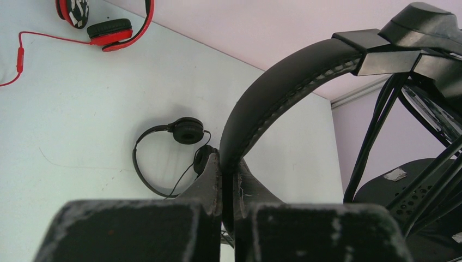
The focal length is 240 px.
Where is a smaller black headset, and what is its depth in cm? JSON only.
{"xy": [187, 127], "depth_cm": 50.4}
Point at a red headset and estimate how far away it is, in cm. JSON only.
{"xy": [113, 31], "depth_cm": 46.5}
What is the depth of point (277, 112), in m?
0.095
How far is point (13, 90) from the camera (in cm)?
41.1
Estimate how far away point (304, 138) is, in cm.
81.3
